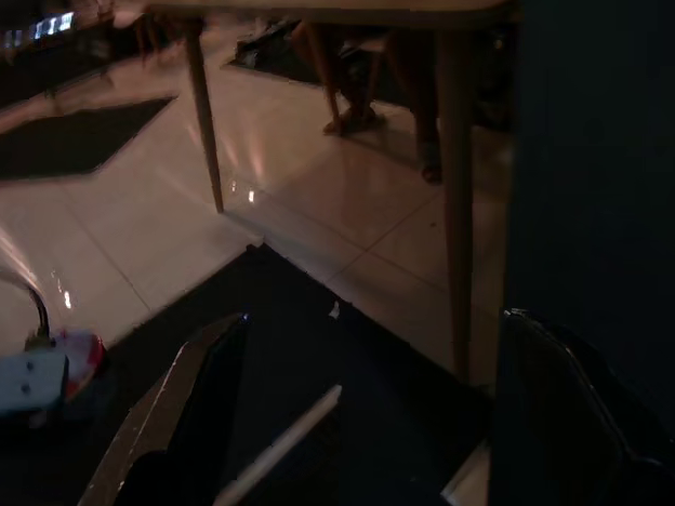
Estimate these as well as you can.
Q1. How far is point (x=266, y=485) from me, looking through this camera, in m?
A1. 0.846 m.

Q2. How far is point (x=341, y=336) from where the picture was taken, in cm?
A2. 108.6 cm.

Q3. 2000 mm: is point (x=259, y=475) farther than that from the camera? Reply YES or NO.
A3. NO.

